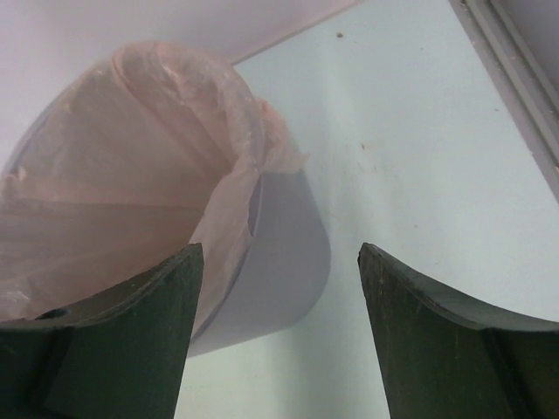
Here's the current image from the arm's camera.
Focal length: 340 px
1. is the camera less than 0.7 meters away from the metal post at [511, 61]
Yes.
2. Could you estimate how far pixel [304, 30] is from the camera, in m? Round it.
0.56 meters.
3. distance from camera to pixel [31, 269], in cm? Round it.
27 centimeters.
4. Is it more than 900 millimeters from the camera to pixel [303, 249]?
No.
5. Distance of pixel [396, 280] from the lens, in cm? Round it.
10 centimeters.
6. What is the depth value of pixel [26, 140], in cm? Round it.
28 centimeters.
